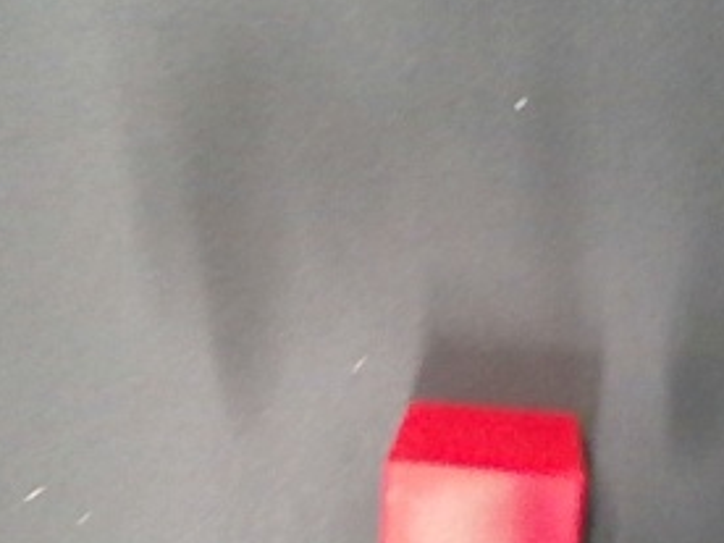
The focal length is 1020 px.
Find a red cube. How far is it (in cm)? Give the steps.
Location: (486, 483)
Edge pixels: (380, 516), (581, 535)
Size in pixels = sqrt((581 - 380)^2 + (535 - 516)^2) = 202 px
Real size ≈ 3.5 cm
Depth = focal length * real size / size in pixels = 1020 * 3.5 / 202 = 17.7 cm
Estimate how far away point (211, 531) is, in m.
0.22
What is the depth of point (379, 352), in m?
0.21
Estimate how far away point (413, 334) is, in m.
0.20
